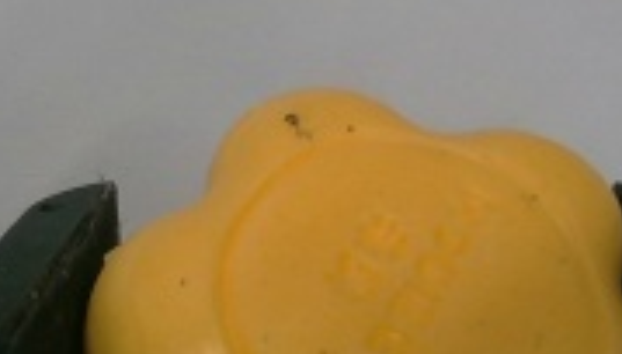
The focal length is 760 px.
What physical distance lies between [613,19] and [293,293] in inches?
5.15

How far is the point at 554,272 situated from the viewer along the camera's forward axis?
0.073 meters

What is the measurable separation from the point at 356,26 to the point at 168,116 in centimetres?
4.6

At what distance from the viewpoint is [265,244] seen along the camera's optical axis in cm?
7.3

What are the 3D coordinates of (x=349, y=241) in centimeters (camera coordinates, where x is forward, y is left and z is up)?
(7.3, -0.4, -0.6)

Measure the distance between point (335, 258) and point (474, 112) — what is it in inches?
3.84

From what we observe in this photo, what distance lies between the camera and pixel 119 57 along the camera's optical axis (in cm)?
16.3

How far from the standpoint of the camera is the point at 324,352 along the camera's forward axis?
0.068 m

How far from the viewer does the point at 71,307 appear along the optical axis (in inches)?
3.04

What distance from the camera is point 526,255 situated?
7.2 cm

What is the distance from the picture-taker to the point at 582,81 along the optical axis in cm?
16.5

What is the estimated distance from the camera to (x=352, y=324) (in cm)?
6.9

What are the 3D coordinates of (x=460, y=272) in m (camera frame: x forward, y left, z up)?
(0.071, -0.014, -0.009)

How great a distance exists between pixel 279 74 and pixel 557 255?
99 mm

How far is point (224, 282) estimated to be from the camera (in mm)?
71

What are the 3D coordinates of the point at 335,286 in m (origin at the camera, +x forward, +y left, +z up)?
(0.071, -0.002, -0.010)

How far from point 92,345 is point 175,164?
0.264ft
